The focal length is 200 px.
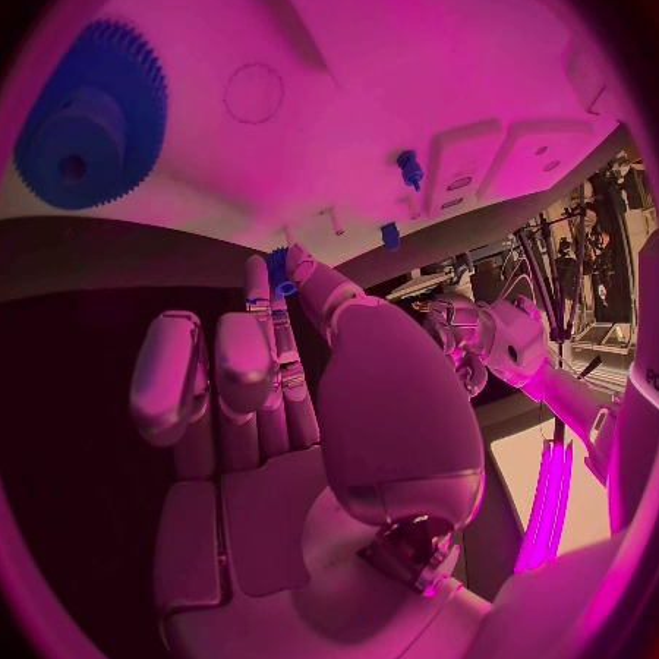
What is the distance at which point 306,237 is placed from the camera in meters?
0.184

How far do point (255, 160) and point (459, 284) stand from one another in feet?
5.348

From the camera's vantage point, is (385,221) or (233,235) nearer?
(233,235)

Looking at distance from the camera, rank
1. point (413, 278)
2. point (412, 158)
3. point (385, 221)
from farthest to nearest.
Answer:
point (413, 278)
point (385, 221)
point (412, 158)

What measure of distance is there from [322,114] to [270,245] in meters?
0.114

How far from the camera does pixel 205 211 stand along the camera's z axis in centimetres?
9.8

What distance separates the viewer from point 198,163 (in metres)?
0.067

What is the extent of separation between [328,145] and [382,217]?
0.117 m

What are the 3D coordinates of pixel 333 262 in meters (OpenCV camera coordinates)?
(0.005, -0.078, 0.281)

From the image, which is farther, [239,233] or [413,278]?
[413,278]

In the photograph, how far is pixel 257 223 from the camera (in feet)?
0.434

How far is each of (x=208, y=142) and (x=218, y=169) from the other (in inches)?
0.62

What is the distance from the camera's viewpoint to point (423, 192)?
15.7 cm

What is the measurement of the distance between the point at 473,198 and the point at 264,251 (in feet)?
0.783

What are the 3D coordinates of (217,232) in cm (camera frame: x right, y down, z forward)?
(-8.0, -5.6, 12.1)

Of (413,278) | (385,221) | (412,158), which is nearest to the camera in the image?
(412,158)

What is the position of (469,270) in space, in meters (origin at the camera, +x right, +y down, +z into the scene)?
(0.955, -0.326, 1.134)

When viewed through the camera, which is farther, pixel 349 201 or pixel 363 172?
pixel 349 201

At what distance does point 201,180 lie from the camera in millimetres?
77

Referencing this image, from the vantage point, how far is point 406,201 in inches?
6.51

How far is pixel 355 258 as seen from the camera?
308 mm

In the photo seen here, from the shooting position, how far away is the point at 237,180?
8.9cm
